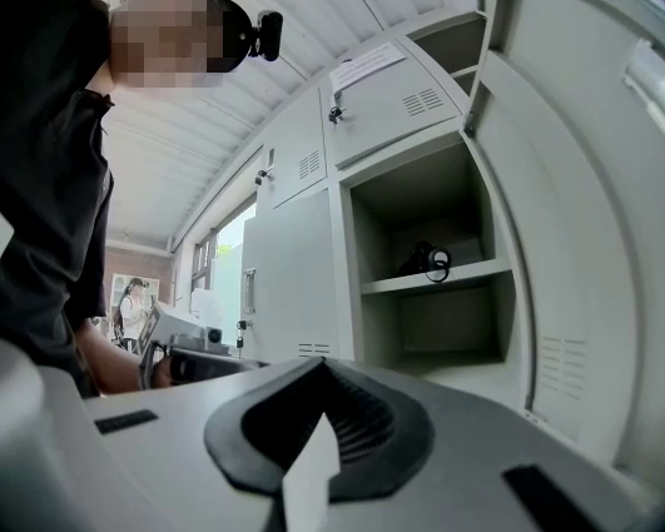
how much farther is pixel (213,240) compared to pixel (350,306)
Seen from the camera, pixel (213,240) lies further off than pixel (350,306) by about 240.5 centimeters.

How far into the scene is pixel (272,94), counting from the camera?
Pixel (272,94) lies at roughly 126.5 centimeters from the camera.

Q: distance between pixel (213,240) and pixel (350,306)?
The distance separating pixel (213,240) and pixel (350,306) is roughly 311.2 centimeters.

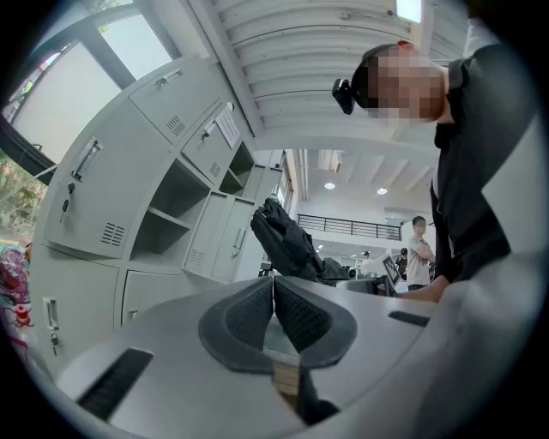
How far into the scene is pixel (204,153), counting from the camera?
Pixel (204,153) lies at roughly 54.4 centimeters from the camera.

Q: distance between pixel (204,153) and pixel (340,122)?
The distance separating pixel (204,153) and pixel (340,122) is roughly 175.5 centimeters.

